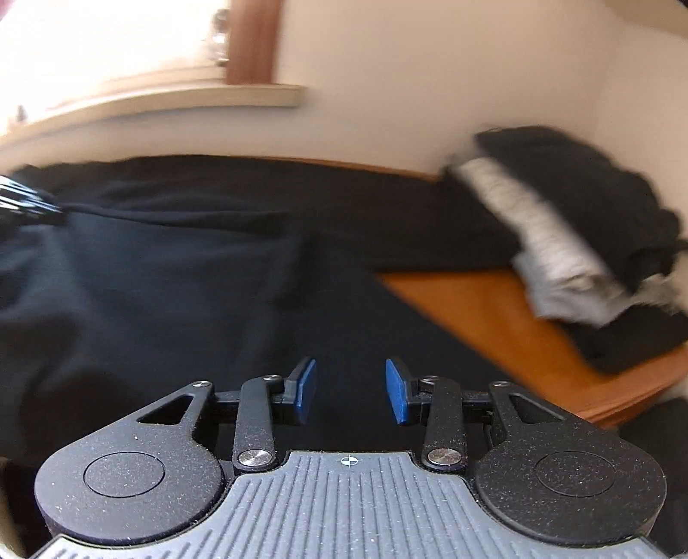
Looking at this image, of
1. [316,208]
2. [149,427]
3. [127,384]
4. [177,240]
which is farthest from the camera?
[316,208]

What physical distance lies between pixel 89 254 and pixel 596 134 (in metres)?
0.791

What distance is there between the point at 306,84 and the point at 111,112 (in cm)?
29.2

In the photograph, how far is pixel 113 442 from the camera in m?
0.049

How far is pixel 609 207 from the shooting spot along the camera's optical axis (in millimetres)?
245

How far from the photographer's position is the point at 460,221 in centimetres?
36.1

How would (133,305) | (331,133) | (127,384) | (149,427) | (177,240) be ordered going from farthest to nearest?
(331,133) > (177,240) > (133,305) > (127,384) > (149,427)

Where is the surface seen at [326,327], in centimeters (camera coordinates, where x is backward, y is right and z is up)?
(-21.7, -1.6, -2.5)

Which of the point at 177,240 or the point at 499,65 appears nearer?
the point at 177,240

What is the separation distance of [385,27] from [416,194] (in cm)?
24.9

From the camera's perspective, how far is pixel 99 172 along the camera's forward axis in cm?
33.3

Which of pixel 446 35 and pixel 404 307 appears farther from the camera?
pixel 446 35

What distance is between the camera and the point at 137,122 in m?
0.366

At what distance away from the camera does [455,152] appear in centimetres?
47.0

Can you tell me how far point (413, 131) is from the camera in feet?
1.456

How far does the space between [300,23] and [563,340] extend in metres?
0.484

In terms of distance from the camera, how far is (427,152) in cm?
46.8

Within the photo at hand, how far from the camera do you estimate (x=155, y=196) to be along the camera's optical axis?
30.5cm

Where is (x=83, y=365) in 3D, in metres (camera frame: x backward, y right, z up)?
(-0.147, -0.168, -0.047)

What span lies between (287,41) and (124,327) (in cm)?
39.6

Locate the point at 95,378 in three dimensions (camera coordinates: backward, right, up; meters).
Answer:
(-0.147, -0.156, -0.054)

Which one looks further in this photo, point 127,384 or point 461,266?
point 461,266

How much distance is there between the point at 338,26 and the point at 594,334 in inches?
18.57
